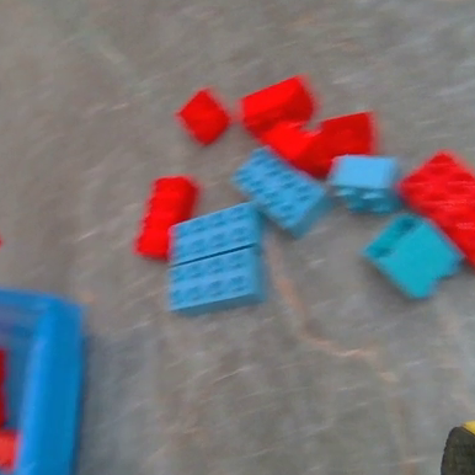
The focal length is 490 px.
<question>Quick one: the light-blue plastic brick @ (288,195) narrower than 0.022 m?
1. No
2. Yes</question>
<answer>1. No</answer>
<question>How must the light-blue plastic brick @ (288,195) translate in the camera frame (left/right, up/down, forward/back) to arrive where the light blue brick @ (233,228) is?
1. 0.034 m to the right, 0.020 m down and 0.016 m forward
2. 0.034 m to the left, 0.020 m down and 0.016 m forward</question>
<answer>2. 0.034 m to the left, 0.020 m down and 0.016 m forward</answer>
